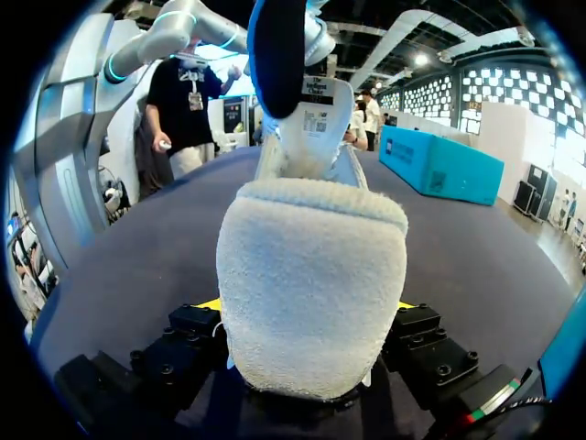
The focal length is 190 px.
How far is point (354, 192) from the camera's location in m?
0.053

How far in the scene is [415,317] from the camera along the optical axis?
6.4cm

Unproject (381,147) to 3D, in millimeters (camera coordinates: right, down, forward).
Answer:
(280, -290, 635)

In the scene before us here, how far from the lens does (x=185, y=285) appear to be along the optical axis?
154 mm

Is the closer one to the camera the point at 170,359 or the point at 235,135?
the point at 170,359

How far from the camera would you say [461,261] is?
18.6 cm

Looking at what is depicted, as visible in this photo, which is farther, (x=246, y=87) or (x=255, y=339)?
(x=246, y=87)

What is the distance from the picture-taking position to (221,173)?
0.477 meters

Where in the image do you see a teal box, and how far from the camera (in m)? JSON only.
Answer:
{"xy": [439, 165], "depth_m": 0.337}

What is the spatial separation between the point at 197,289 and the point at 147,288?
6.3cm

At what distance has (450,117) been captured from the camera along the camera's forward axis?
13.887 ft

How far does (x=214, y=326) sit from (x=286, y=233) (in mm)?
51

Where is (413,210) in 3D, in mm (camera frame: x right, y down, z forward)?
(193, -27, 308)

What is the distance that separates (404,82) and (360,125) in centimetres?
674.6

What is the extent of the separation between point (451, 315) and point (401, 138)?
19.44 inches

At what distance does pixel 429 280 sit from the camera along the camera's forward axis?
0.167m

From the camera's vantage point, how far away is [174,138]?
2.291ft

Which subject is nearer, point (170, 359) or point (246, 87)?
point (170, 359)
